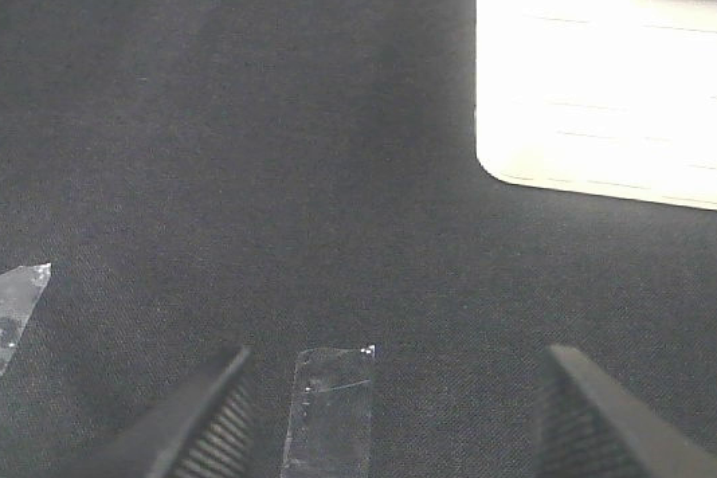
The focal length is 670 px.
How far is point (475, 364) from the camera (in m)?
0.381
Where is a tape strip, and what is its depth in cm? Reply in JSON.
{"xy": [328, 447], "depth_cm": 35.3}
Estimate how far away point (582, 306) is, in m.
0.403
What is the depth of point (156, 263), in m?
0.424
